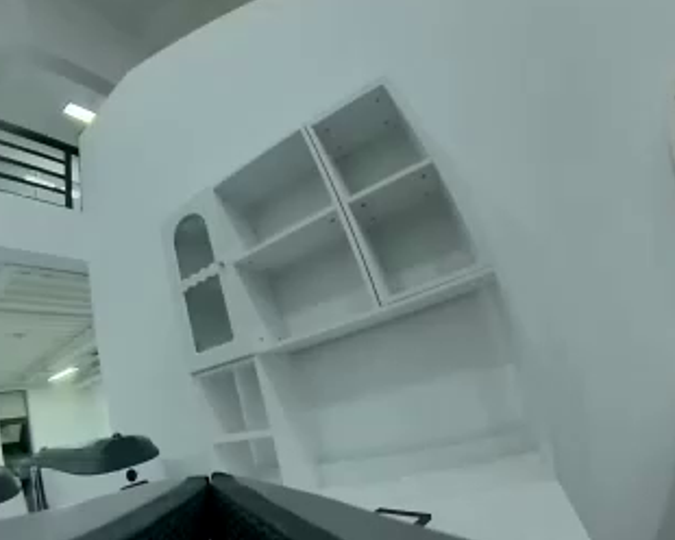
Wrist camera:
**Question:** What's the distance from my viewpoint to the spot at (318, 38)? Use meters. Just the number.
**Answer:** 1.5

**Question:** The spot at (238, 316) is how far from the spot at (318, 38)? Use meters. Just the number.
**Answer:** 1.3

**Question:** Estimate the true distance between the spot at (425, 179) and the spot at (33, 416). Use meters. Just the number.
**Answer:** 6.8

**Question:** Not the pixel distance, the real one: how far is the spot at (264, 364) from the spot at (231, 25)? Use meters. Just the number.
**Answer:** 2.0

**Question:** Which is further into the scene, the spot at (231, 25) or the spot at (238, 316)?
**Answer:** spot at (231, 25)

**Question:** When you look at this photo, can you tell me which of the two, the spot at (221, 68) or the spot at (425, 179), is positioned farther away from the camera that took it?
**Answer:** spot at (221, 68)

